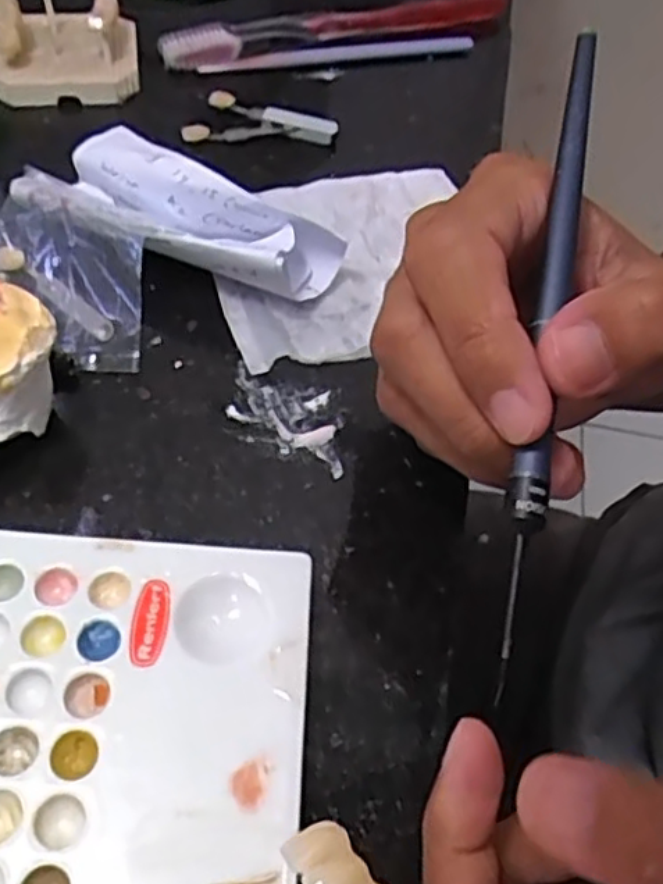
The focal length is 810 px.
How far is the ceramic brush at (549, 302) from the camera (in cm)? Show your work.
Opposite edges: (577, 37), (500, 701)
True span across the line of sight ≈ 14.9 cm
Apparent span = √((577 - 500)² + (701 - 37)²) = 668 px
Distance from the camera = focal length · true span / apparent span = 810 · 14.9 / 668 = 18.1 cm
